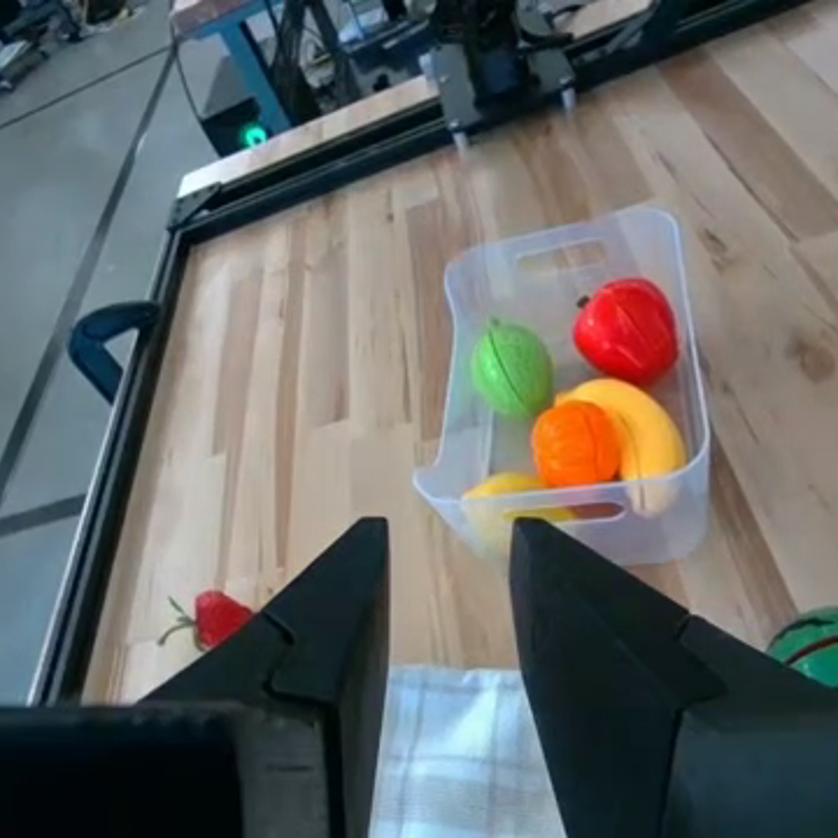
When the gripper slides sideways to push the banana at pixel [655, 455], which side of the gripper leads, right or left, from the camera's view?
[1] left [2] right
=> 2
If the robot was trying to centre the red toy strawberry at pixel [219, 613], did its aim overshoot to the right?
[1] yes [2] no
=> 1
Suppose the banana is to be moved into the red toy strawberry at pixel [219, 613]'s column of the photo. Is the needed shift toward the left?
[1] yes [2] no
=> 1
